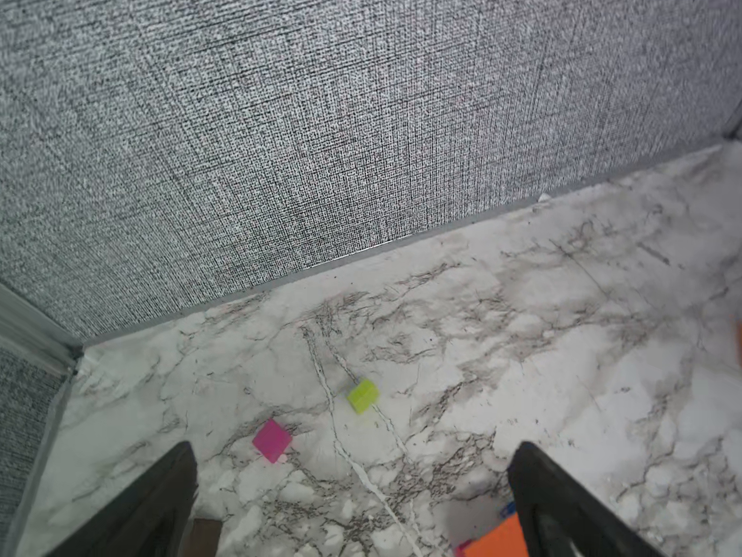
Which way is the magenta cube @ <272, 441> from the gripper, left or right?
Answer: Left.
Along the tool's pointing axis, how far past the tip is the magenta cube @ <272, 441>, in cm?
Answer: About 17.6cm along the axis.
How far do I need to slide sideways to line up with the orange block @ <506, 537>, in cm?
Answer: 3.9cm to the right, more or less.
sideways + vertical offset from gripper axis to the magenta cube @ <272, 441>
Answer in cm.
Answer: You'd move 8.3cm to the left and 21.8cm down.
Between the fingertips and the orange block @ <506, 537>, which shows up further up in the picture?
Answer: In the picture, the fingertips appear further up.
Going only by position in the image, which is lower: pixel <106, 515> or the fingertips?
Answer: In the image, pixel <106, 515> appears lower than the fingertips.
